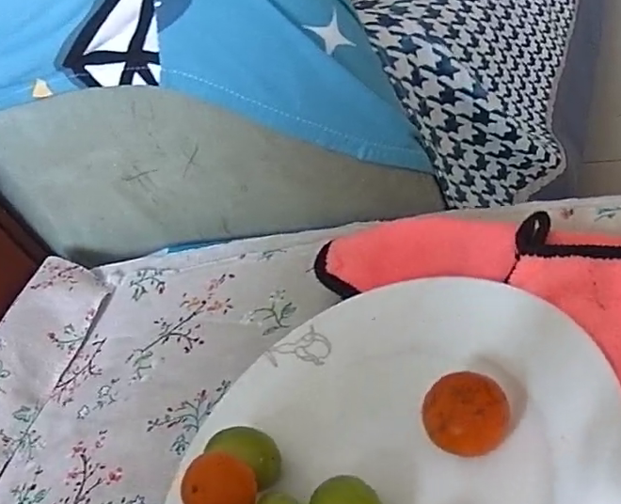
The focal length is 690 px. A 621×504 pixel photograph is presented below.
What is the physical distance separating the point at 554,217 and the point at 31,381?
355 millimetres

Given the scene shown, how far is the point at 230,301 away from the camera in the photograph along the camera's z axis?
16.68 inches

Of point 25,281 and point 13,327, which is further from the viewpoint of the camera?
point 25,281

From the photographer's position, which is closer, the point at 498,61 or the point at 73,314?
the point at 73,314

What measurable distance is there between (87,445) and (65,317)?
0.415ft

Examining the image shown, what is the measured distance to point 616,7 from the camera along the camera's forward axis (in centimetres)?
111.3

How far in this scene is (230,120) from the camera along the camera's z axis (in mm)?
396

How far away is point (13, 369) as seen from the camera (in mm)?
456

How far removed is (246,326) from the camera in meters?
0.397

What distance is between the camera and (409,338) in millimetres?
297

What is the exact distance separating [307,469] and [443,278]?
0.101 metres

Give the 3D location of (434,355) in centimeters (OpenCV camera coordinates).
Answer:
(5.1, 4.3, 28.6)

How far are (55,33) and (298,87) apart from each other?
15.2 centimetres

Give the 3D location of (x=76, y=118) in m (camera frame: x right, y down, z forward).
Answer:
(-0.151, -0.091, 0.436)

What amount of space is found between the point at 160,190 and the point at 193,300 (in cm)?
8.1

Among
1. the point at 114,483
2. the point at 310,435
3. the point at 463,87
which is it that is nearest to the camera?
the point at 310,435

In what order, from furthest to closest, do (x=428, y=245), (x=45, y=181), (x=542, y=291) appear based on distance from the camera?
(x=45, y=181) → (x=428, y=245) → (x=542, y=291)

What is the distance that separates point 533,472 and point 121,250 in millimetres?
388

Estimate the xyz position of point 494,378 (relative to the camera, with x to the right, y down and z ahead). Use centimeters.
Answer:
(7.1, 4.8, 26.1)

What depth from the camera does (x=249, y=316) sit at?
1.326 feet

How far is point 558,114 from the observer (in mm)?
680

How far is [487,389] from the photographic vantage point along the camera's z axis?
0.236 m

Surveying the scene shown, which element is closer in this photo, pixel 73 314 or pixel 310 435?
pixel 310 435
